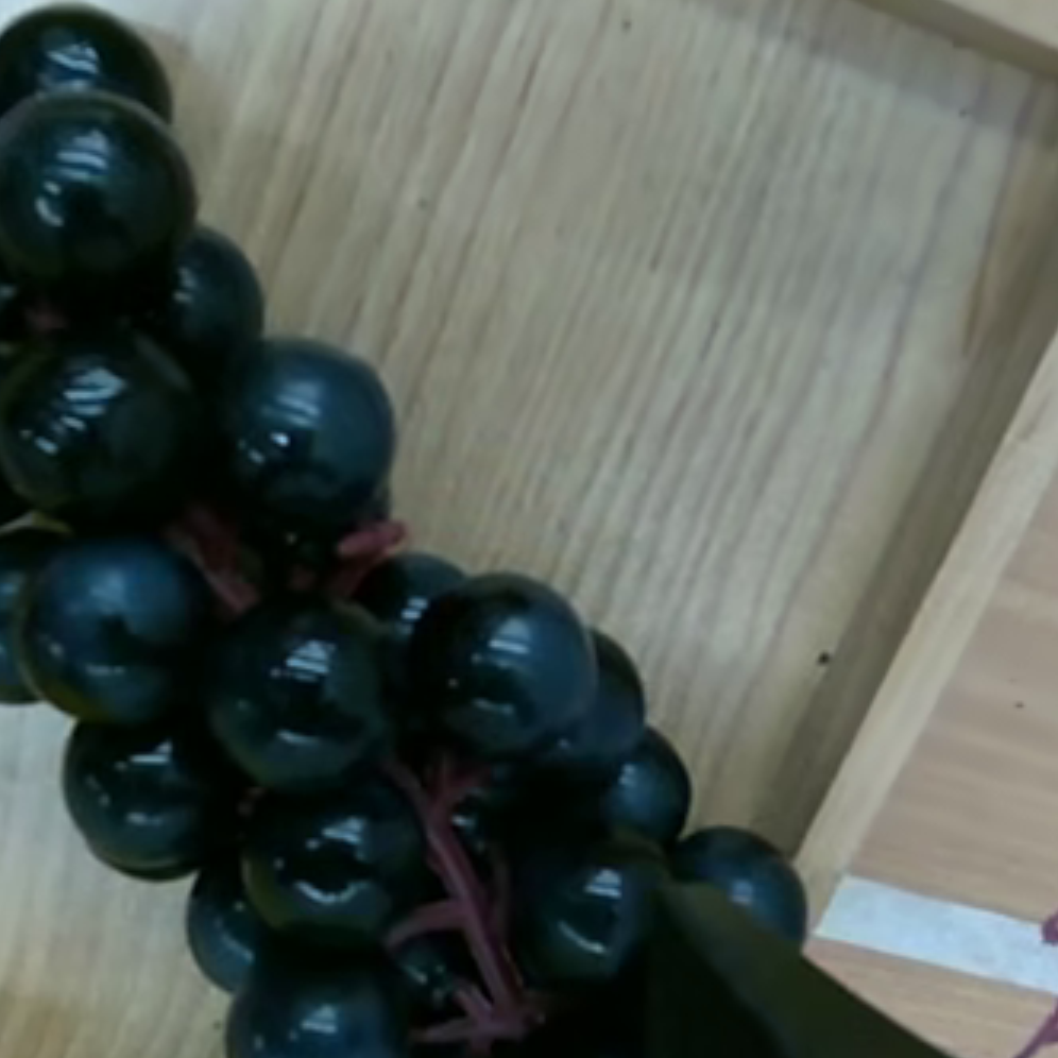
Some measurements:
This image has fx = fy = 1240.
Question: Give a pixel on the grapes, and its distance along the optical axis in cm. If something is missing from the image, reply N/A.
Answer: 285,683, 12 centimeters

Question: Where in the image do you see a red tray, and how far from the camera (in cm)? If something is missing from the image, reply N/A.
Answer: N/A

